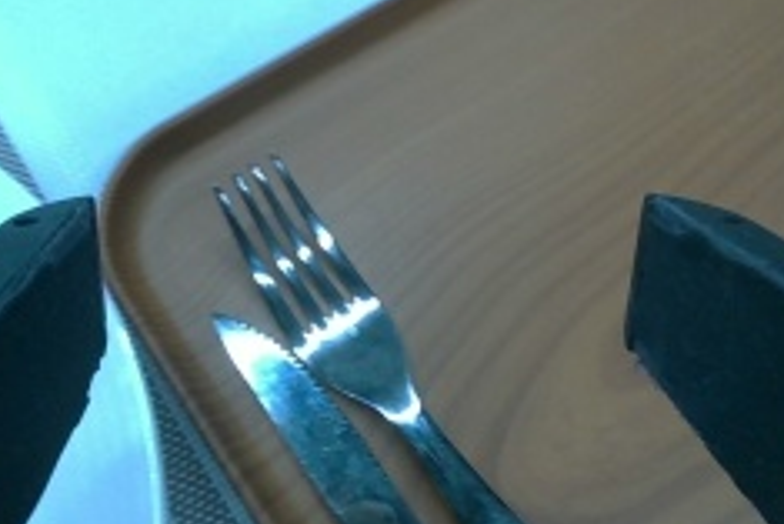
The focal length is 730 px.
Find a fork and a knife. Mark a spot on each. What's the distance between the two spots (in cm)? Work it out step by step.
Fork: pixel (338, 328), depth ≈ 18.1 cm
Knife: pixel (311, 428), depth ≈ 17.0 cm
Offset across the image ≈ 2.2 cm
Depth offset = 18.1 − 17.0 = 1.1 cm
Straight-line distance = √(offset across the image² + depth offset²) = √(2.2² + 1.1²) = 2.5 cm
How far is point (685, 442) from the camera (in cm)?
17.2
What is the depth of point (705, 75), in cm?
22.2
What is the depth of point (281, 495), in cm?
16.3
